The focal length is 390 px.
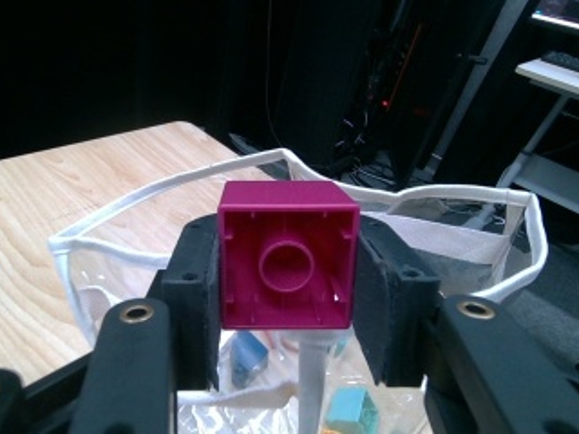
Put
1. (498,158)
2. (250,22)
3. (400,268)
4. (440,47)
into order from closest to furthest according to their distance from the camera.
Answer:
(400,268) < (250,22) < (440,47) < (498,158)

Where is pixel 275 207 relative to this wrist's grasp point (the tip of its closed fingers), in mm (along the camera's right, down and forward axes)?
(-1, -9, -23)

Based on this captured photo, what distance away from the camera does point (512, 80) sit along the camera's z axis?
1.778 m

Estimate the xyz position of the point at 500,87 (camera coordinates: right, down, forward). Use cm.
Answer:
(91.8, -56.9, 181.6)

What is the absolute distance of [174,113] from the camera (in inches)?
65.95

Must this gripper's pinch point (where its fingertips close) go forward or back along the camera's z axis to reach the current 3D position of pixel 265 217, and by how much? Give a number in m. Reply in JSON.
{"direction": "back", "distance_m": 0.019}

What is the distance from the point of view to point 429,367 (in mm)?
75

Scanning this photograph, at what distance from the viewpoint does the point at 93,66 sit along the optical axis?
129.7 centimetres

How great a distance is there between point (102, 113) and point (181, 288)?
5.138 feet

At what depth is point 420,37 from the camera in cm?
189.2

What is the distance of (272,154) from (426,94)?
5.434ft

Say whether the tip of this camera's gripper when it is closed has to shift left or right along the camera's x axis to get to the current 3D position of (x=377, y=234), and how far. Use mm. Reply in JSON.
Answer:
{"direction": "right", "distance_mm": 23}

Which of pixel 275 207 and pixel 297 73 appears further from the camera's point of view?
pixel 297 73

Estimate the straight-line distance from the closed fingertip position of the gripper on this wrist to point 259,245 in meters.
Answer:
0.019

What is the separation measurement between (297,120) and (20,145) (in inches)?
41.68

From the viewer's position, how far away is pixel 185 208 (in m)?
0.502

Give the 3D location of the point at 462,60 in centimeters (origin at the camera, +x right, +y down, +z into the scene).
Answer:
(61.5, -56.3, 147.4)

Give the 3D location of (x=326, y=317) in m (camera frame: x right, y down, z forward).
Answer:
(0.009, 0.024, 0.096)

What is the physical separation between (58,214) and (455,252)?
1.383ft

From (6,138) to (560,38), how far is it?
206.9 centimetres

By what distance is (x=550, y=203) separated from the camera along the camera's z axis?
1951mm

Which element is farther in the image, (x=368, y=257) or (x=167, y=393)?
(x=368, y=257)

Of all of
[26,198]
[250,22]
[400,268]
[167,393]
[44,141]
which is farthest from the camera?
[250,22]

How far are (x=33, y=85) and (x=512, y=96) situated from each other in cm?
189.6

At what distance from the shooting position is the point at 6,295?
342mm

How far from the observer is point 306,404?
0.153m

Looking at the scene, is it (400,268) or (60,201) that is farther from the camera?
(60,201)
